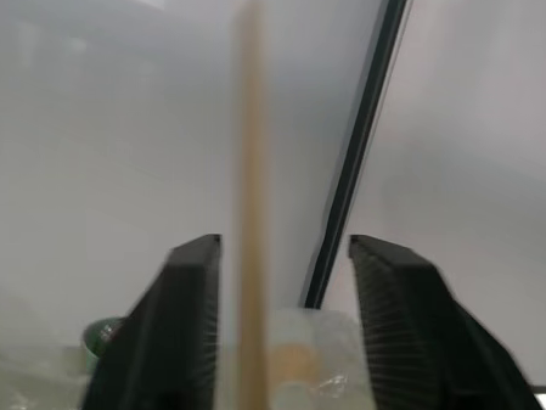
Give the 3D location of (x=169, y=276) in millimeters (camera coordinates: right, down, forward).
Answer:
(-17, 12, 77)

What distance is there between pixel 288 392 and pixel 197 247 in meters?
0.442

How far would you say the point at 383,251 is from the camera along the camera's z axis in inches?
3.58

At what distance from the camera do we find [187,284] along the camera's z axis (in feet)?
0.243

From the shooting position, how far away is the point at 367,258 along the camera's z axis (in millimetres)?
90

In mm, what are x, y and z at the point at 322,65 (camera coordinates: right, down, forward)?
(79, -226, 789)

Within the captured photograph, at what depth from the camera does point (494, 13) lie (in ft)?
2.738

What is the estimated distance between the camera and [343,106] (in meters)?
0.826

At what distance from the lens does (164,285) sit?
2.93 inches

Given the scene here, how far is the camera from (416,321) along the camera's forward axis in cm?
7.2

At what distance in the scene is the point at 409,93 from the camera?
0.847m

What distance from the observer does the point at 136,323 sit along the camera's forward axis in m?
0.069

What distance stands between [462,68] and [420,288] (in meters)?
0.868

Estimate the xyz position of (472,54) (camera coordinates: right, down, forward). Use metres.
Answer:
(0.339, -0.257, 0.846)
